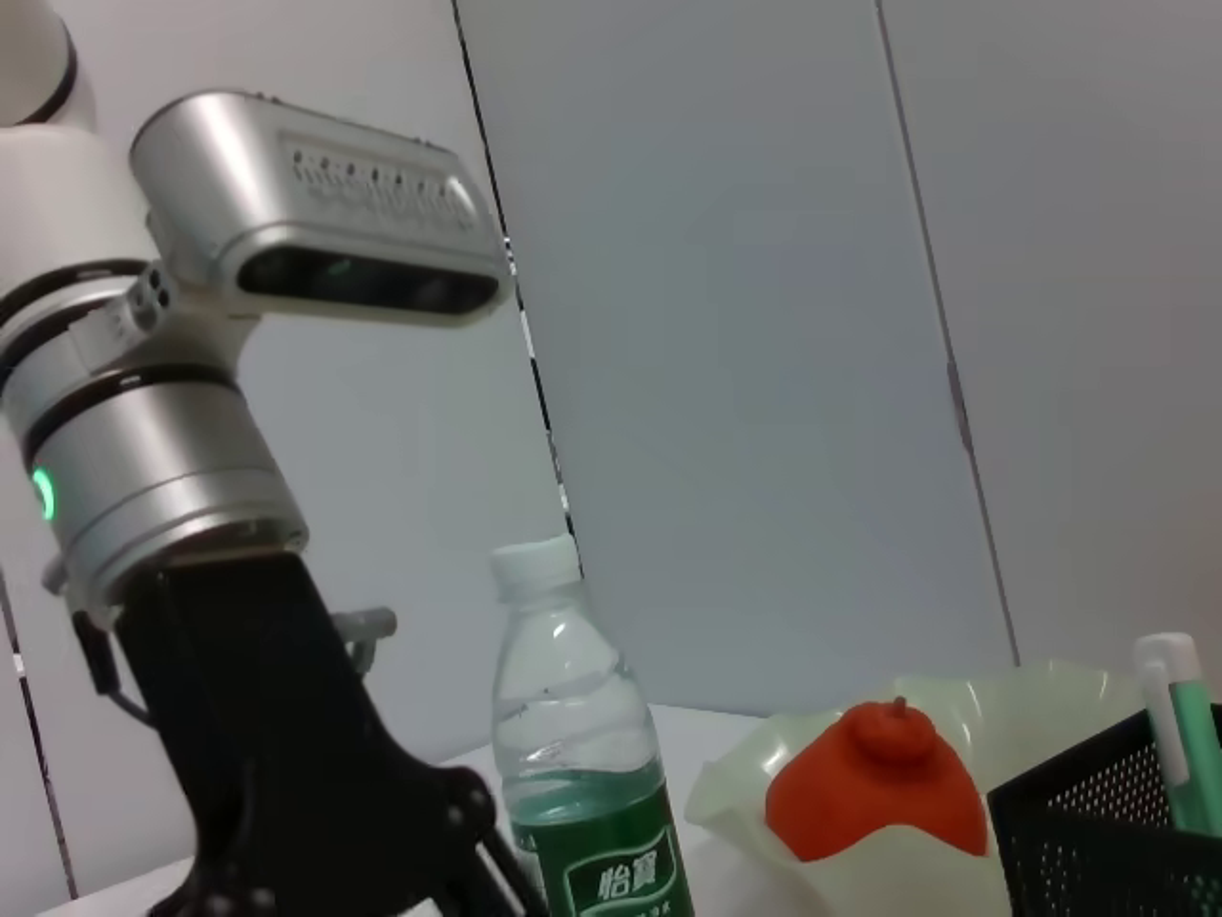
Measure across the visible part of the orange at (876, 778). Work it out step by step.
Physical size ≈ 8.4 cm
Edges: (772, 782), (971, 775)
Size in the image = √((971 − 772)² + (782 − 775)²) = 199 px
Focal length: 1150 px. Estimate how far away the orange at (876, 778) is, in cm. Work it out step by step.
Depth = focal length × physical size / size in the image = 1150 × 8.4 / 199 = 48.5 cm
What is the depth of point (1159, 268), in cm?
52.6
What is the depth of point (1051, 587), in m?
0.604
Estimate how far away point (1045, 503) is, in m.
0.597
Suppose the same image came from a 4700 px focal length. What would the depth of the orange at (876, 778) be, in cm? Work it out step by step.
Depth = focal length × physical size / size in the image = 4700 × 8.4 / 199 = 198.4 cm
